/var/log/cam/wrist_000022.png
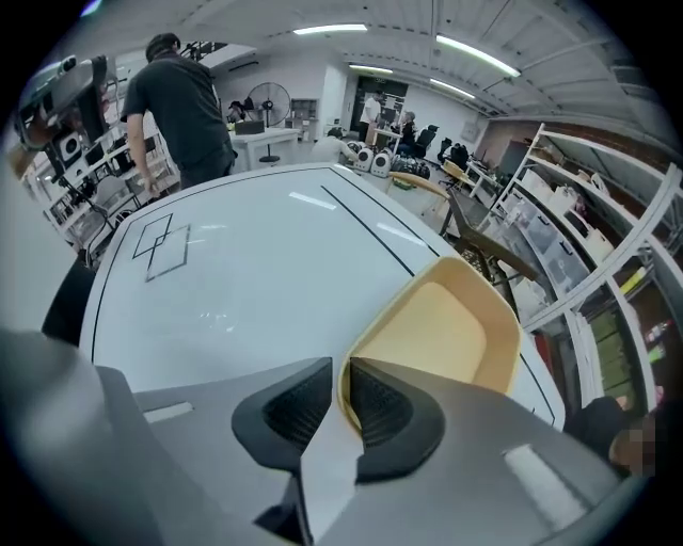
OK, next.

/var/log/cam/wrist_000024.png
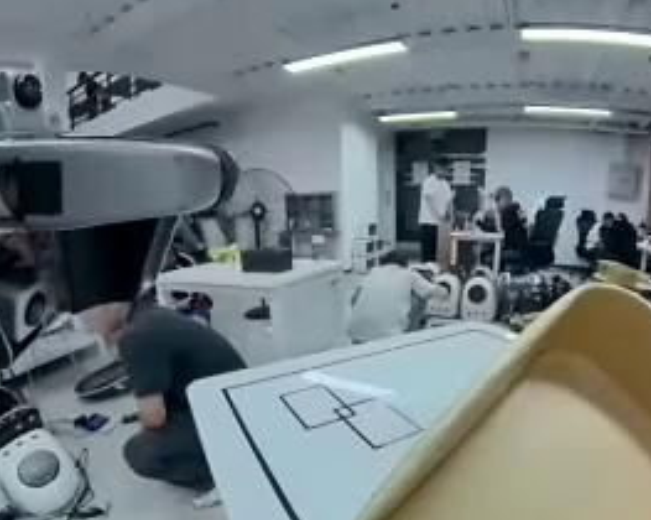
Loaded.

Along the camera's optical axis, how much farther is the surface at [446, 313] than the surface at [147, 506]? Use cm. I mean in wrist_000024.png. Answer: 230.2 cm
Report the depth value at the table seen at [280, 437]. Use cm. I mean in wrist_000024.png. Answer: 38.9 cm
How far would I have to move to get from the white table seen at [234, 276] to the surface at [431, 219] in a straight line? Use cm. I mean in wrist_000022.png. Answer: 247.2 cm
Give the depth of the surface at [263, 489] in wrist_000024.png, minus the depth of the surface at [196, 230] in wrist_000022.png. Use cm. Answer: 10.6 cm
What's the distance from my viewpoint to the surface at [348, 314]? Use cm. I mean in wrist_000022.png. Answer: 17.2 cm
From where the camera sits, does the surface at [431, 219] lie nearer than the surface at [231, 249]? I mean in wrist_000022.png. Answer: No
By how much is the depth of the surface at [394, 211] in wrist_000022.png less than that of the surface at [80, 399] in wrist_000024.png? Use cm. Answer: 178.1 cm
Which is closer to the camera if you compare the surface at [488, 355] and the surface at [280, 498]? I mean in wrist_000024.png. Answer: The surface at [280, 498]
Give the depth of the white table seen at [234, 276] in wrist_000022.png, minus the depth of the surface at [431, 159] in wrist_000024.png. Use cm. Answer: -606.1 cm
